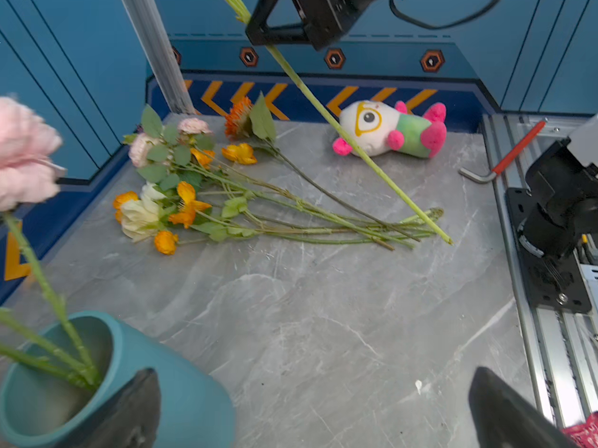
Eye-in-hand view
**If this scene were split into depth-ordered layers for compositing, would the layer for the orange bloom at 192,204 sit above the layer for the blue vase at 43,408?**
no

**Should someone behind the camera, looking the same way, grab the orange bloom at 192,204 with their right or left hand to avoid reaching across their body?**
left

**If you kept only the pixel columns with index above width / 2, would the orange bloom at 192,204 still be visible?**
no

